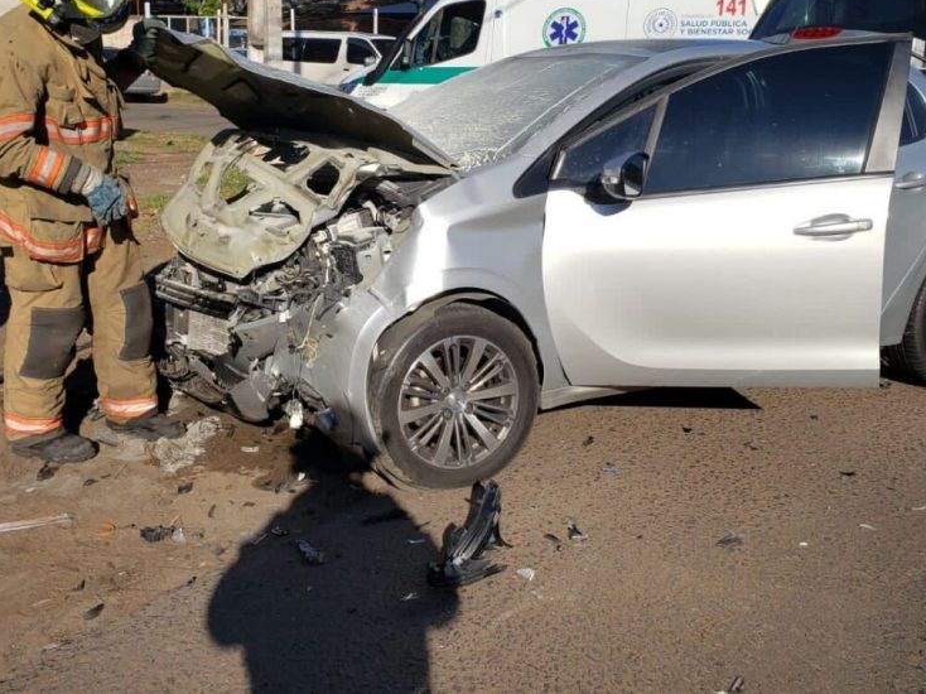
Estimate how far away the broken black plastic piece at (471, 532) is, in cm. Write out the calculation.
Endpoints: (475, 482), (475, 581)
Physical size ~ 33.2 cm
Size in pixels = 581 - 482 = 99 px
Focal length ~ 1100 px
Depth = focal length * physical size / size in pixels = 1100 * 33.2 / 99 = 368.9 cm
